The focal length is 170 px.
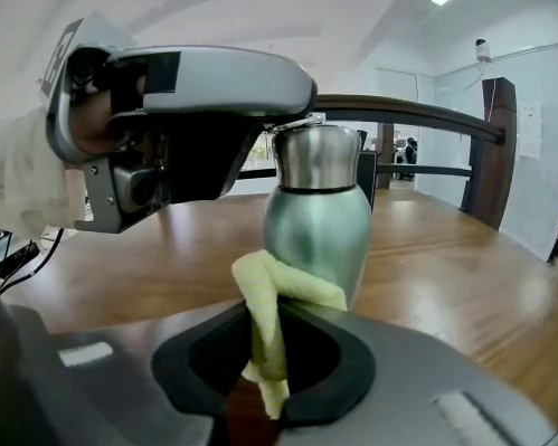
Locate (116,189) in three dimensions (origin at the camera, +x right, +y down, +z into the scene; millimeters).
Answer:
(-124, -25, 97)

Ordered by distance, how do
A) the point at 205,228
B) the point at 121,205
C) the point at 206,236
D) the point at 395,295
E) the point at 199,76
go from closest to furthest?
the point at 199,76
the point at 121,205
the point at 395,295
the point at 206,236
the point at 205,228

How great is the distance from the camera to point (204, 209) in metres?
0.430

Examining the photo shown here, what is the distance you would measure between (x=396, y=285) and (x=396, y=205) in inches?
10.92

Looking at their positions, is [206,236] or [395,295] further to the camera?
[206,236]

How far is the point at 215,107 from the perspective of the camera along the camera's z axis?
7.8 centimetres

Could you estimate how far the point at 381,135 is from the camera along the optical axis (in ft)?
5.764

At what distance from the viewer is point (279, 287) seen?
0.072 m

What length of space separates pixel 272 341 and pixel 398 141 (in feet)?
18.848

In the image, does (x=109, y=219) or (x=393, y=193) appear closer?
(x=109, y=219)

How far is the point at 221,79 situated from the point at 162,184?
97mm

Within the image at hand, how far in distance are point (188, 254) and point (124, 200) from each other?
0.146 metres

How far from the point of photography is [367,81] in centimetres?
227.8

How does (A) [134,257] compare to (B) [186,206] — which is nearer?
(A) [134,257]

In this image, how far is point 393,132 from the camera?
1.697 meters

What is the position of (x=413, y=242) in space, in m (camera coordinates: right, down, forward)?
(0.198, 0.029, 0.218)

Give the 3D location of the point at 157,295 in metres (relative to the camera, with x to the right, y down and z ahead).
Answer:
(-0.133, 0.083, 0.155)

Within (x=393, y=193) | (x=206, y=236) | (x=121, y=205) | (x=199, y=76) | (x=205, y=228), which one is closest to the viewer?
(x=199, y=76)

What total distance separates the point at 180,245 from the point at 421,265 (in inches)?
13.57

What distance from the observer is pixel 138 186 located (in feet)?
0.341

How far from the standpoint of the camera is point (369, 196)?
243 mm

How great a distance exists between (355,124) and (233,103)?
3468mm

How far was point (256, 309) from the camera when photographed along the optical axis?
0.065 m
